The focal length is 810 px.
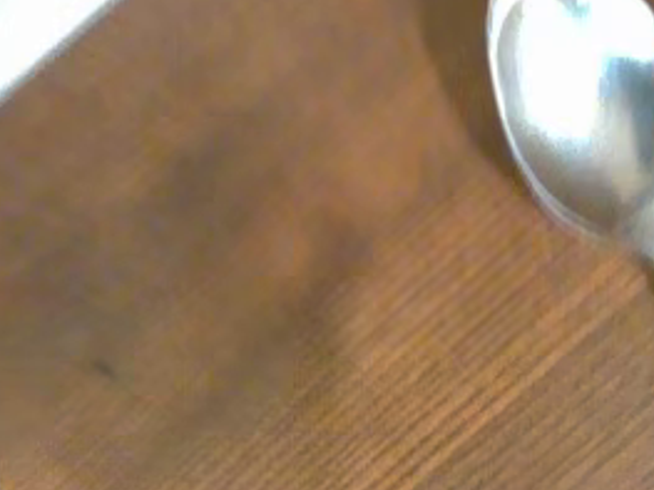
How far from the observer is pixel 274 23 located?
0.21m

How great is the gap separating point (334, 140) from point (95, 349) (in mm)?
80

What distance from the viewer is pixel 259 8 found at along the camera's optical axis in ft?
0.69

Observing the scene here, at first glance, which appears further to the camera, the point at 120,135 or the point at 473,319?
the point at 120,135

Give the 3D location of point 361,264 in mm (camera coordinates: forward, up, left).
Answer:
(196, -5, -9)

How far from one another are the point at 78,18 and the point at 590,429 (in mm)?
169

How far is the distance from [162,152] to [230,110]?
21 millimetres

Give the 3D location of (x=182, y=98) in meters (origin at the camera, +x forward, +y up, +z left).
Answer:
(0.212, 0.039, 0.038)

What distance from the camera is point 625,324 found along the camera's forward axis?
0.18m

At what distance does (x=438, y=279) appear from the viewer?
19.2 centimetres

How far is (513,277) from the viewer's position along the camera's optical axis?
0.615 feet

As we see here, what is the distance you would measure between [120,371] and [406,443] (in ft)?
0.24

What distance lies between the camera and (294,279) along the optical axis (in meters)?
0.20

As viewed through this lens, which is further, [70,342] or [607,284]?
[70,342]

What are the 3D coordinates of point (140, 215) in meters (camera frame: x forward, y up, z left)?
(0.211, 0.008, 0.048)

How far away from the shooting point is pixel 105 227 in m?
0.21

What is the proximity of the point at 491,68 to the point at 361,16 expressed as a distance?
3.8 cm

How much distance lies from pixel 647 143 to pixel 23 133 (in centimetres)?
16.1

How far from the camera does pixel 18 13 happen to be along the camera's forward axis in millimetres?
225

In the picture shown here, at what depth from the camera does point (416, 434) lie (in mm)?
190
